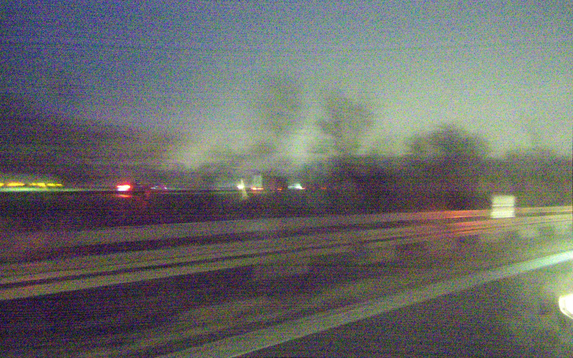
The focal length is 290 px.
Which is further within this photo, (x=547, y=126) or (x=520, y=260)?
(x=547, y=126)

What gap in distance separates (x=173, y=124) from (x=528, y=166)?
78.0 feet

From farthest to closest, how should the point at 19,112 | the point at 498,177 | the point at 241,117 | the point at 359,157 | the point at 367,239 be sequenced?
the point at 498,177, the point at 359,157, the point at 241,117, the point at 19,112, the point at 367,239

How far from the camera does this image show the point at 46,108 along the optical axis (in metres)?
6.41

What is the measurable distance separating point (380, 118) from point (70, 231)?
17.7 meters

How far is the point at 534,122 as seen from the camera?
21782mm

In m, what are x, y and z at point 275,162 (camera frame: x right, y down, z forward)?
(-0.49, -0.69, 11.34)

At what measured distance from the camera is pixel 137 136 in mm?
8125

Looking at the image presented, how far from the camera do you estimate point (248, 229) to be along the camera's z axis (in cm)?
398

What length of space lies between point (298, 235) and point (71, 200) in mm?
6076

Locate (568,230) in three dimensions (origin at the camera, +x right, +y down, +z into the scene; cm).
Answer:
(896, 151, 939)

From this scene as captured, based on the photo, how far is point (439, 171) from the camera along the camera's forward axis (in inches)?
571

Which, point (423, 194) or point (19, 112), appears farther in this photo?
point (423, 194)

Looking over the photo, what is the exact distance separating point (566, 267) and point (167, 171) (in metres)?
9.59

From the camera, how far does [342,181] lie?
41.8ft

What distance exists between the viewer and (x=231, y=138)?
15.0m

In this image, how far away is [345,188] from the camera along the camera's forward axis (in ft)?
42.9

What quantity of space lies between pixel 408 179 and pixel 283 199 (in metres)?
7.05

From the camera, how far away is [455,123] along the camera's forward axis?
88.2 feet

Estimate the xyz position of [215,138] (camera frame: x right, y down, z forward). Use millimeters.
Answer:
(-3405, -1919, 13705)

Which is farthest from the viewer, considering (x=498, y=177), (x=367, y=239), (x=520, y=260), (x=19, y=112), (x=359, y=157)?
(x=498, y=177)

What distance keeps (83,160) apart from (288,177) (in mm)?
6050

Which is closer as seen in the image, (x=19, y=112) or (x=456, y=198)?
(x=19, y=112)
